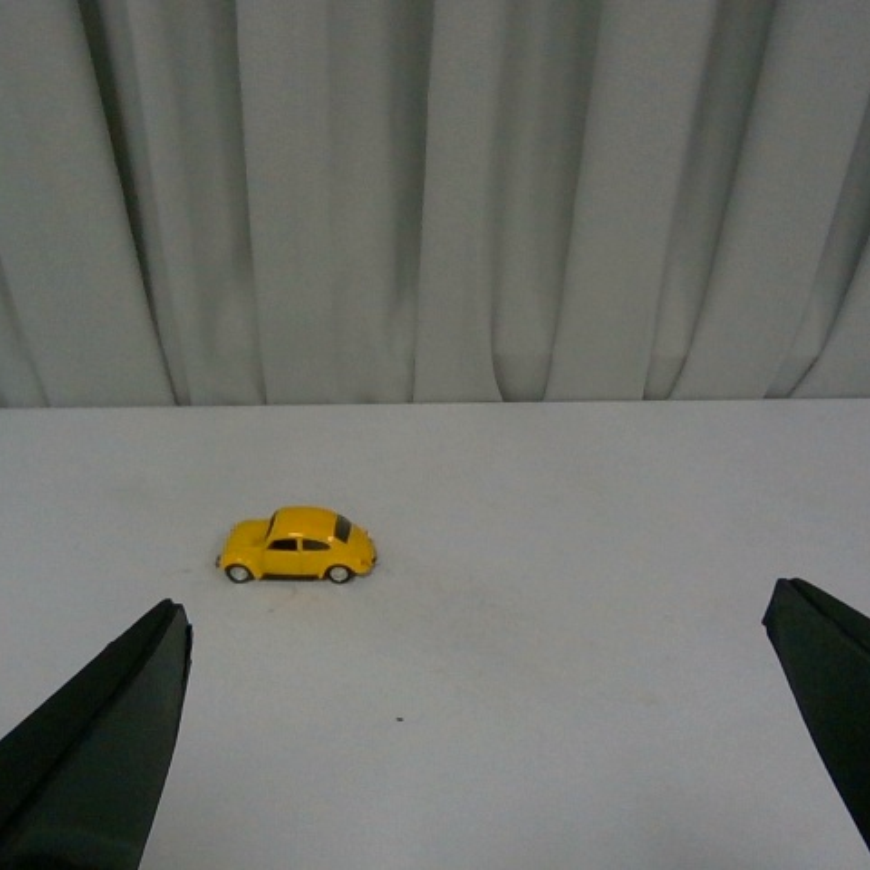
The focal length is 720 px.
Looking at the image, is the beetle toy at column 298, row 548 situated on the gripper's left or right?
For the beetle toy at column 298, row 548, it's left.
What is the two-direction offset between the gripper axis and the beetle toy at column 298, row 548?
Move 6.7 cm to the left and 21.7 cm down.
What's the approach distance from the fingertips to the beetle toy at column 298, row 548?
Estimated 28.8 cm.
